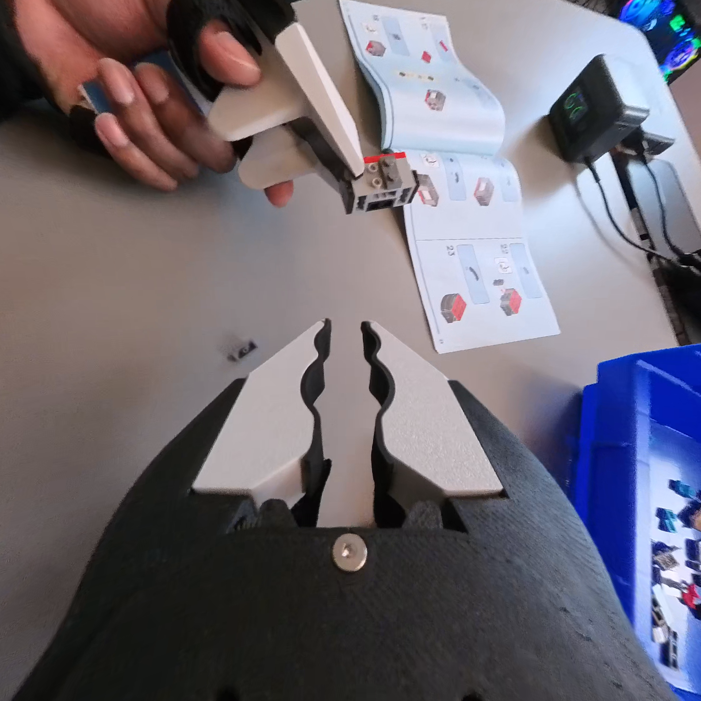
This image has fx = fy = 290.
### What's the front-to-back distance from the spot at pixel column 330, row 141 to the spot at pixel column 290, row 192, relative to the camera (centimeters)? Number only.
4

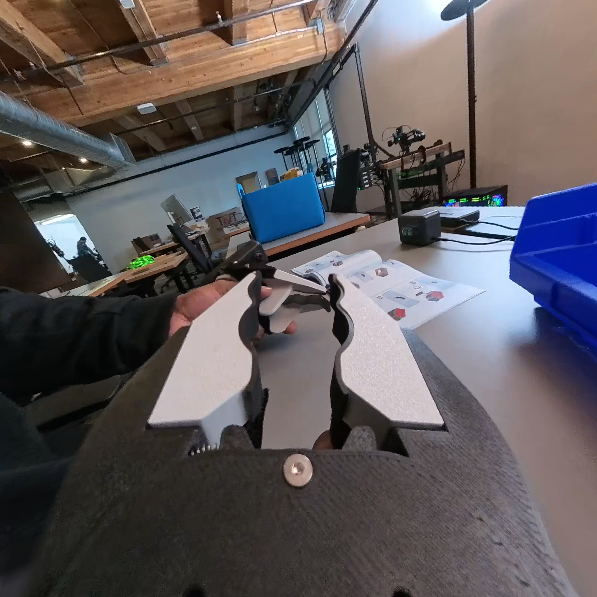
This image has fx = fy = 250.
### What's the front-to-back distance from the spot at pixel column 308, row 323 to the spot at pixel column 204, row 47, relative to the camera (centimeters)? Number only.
336

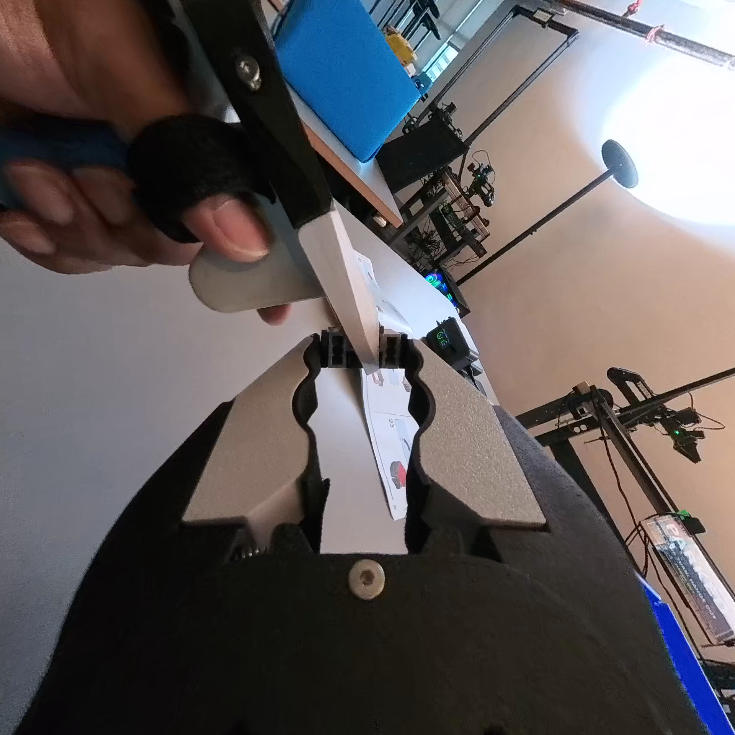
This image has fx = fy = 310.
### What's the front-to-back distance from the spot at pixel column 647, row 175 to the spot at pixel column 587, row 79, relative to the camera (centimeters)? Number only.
56

